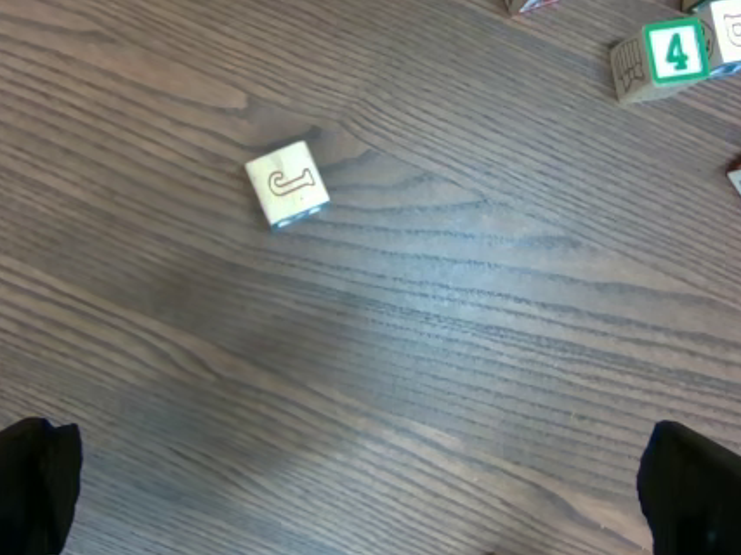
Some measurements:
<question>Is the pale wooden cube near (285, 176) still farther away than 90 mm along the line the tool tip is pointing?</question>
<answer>yes</answer>
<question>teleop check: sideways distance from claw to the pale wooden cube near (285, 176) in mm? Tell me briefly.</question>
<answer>About 24 mm left.</answer>
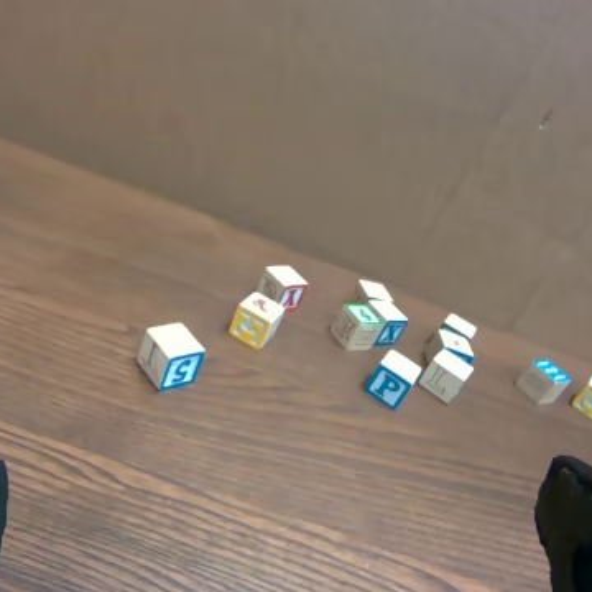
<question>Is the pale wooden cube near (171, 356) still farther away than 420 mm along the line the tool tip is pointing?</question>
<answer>no</answer>
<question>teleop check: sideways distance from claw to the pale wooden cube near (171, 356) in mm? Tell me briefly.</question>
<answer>About 50 mm left.</answer>
